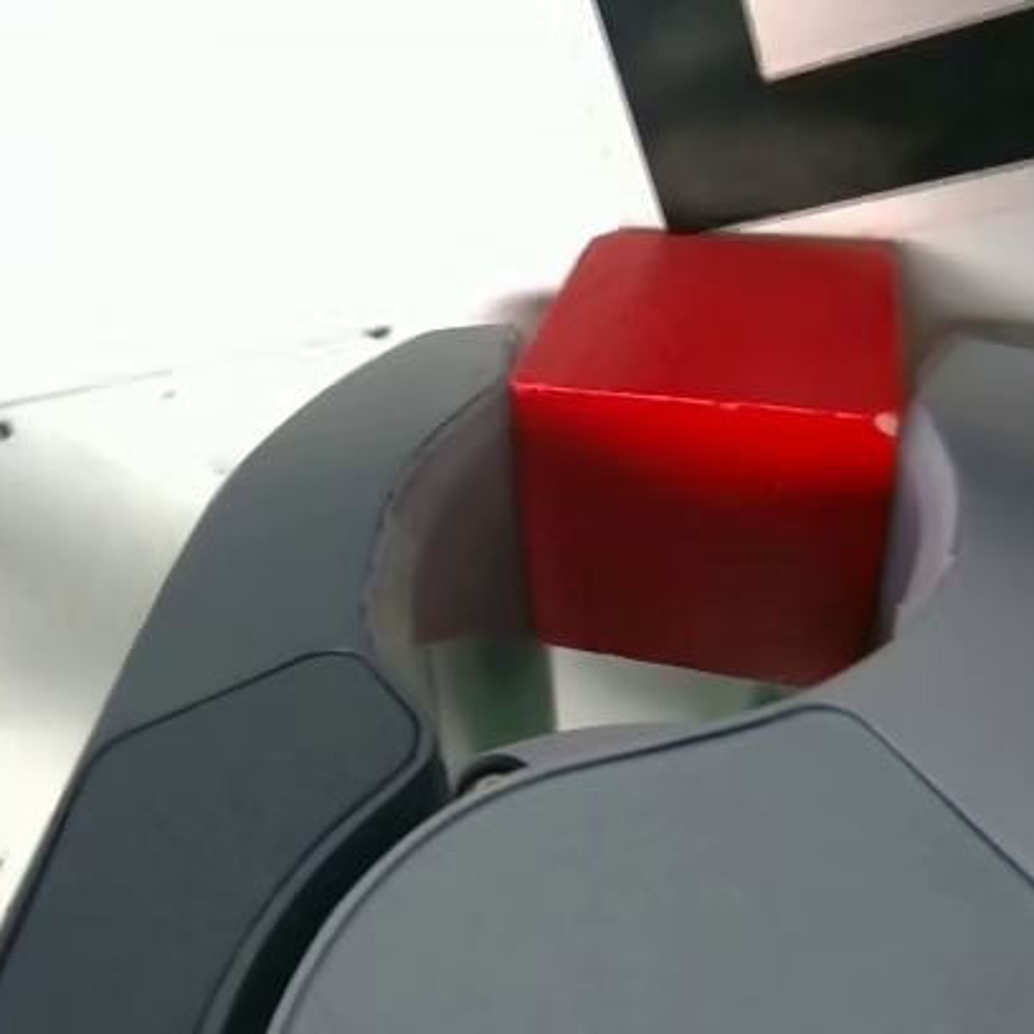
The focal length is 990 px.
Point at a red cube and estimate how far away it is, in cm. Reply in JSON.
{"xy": [710, 452], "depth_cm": 10.7}
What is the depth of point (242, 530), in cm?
9.2
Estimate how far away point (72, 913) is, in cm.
6.2
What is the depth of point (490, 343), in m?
0.120
